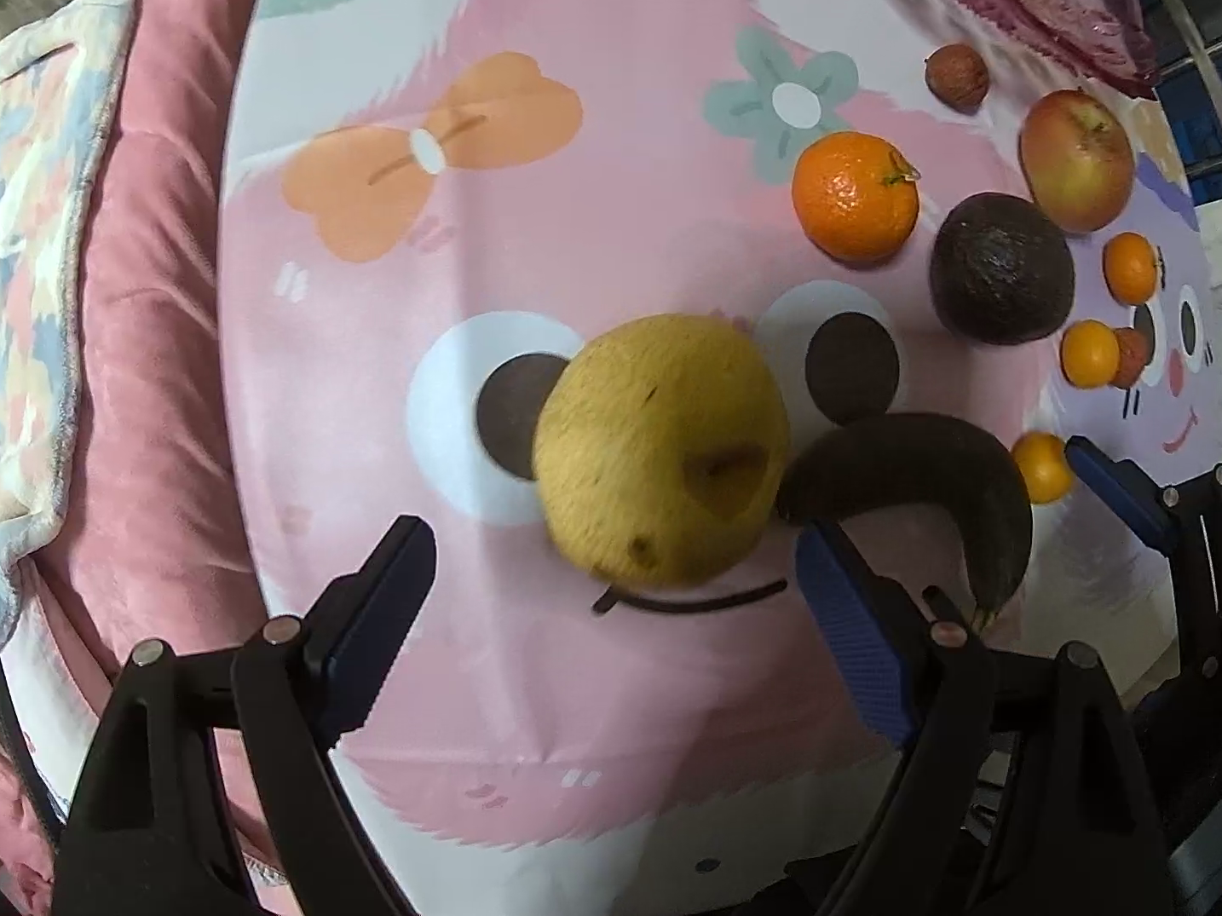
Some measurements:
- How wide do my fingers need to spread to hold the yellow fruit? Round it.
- 6 centimeters
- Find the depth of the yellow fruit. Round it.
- 11 centimeters
